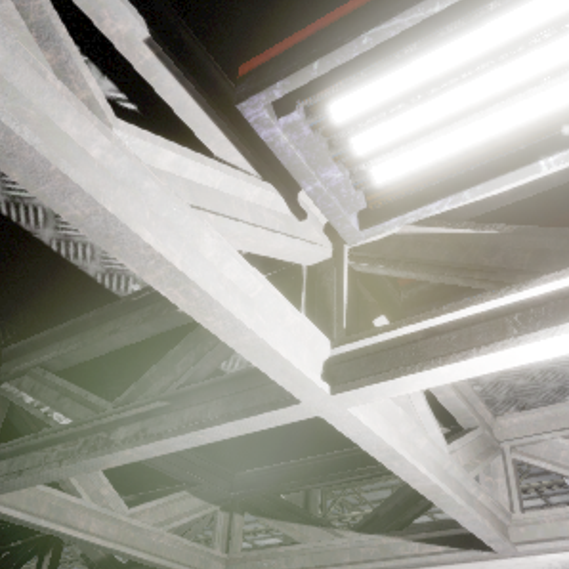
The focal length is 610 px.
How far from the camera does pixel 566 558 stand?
122 inches

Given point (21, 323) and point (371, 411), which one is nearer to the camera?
point (371, 411)

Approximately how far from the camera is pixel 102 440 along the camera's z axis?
243cm

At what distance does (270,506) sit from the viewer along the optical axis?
423cm

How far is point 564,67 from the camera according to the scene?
150 cm

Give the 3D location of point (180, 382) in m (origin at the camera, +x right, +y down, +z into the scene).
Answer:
(-0.39, 0.39, 2.32)

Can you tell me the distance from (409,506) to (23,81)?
325cm

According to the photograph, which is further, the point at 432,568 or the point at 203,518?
the point at 203,518

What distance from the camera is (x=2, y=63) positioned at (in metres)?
1.21

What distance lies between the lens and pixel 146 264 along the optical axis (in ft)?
4.63

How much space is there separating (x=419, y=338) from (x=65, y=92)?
1149 mm

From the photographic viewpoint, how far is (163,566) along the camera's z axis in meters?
3.68

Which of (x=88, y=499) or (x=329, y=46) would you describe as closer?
(x=329, y=46)

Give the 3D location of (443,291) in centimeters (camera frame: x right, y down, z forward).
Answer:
(57, 3, 215)

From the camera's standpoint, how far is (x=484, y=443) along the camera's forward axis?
3347 mm

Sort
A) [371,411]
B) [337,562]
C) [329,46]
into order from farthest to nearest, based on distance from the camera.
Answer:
[337,562]
[371,411]
[329,46]

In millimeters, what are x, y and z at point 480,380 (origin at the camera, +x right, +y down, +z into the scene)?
(1084, 544, 3301)

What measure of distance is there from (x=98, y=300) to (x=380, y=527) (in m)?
2.20

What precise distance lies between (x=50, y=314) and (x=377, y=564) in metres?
2.33

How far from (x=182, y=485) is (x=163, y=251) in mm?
3809

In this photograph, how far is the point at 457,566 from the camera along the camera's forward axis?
339 centimetres

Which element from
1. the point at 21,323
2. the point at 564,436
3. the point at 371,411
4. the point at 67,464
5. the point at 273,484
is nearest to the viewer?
the point at 371,411

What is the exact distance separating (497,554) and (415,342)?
6.63 ft
